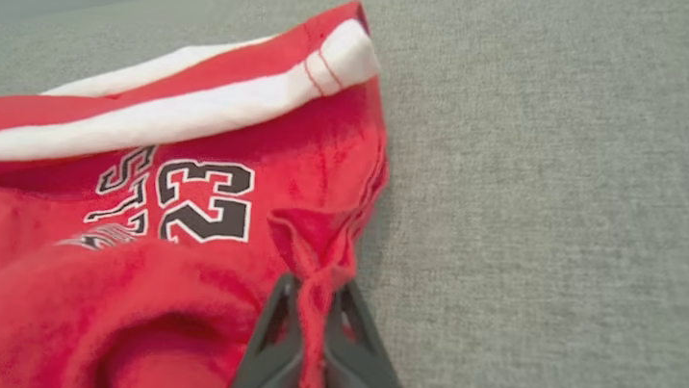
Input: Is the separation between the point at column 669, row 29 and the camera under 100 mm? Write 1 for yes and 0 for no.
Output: 0
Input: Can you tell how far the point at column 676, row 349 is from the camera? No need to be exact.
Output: 106 mm
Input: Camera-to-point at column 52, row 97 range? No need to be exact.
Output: 168 mm
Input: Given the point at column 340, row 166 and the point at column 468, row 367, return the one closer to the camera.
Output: The point at column 468, row 367
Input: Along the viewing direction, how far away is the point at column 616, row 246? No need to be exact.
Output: 124 mm
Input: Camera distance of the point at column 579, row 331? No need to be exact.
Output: 111 mm
